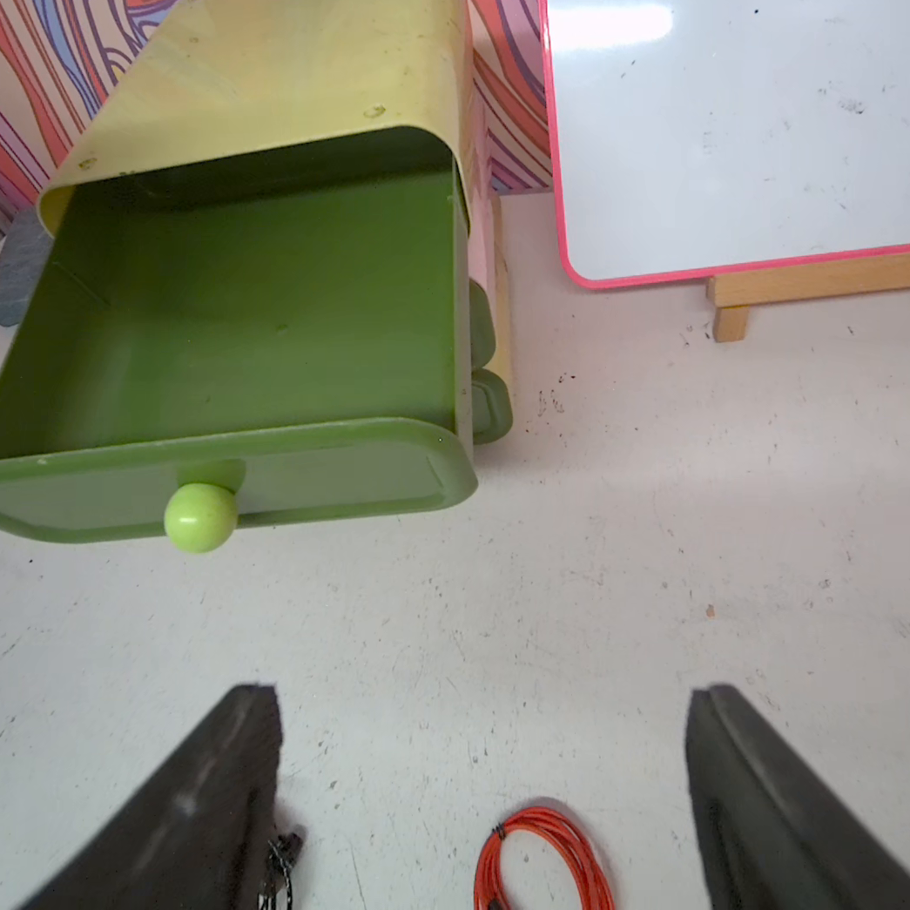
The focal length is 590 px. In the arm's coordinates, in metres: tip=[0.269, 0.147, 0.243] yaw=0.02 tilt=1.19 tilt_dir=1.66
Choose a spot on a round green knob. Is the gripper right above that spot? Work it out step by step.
Round green knob: pixel (199, 520)
Where the gripper would land: (573, 861)
Gap right in the image ≈ -0.114 m
Gap up in the image ≈ 0.076 m
Image right, in the arm's axes = (cos(yaw), sin(yaw)) = (cos(0.02), sin(0.02)) = (1.000, 0.020)
Image up, in the arm's axes = (-sin(yaw), cos(yaw)) = (-0.020, 1.000)
Move = gap right * image right + gap up * image up = -0.114 * (1.000, 0.020) + 0.076 * (-0.020, 1.000) = (-0.116, 0.074) m
New position = tip + move = (0.269, 0.147) + (-0.116, 0.074) = (0.153, 0.221) m
Distance to move = sqrt((-0.116)^2 + 0.074^2) = 0.138 m
Lined up (within 0.02 m)? 0.138 >= 0.02, so no
